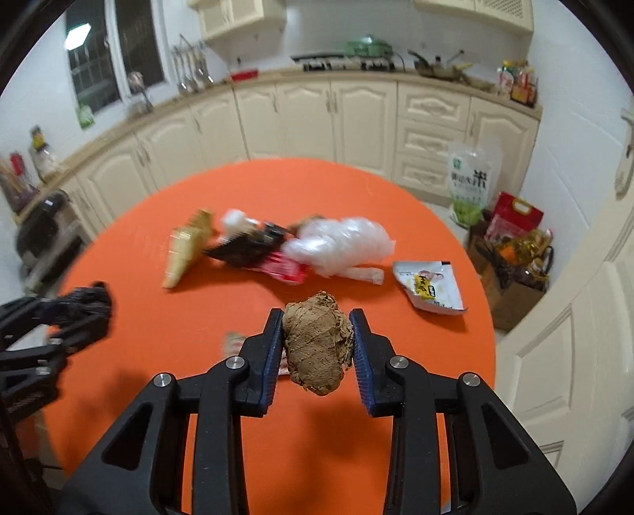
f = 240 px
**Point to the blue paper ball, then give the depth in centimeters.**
Blue paper ball not found

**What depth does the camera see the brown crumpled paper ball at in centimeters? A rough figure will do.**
10

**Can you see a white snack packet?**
Yes

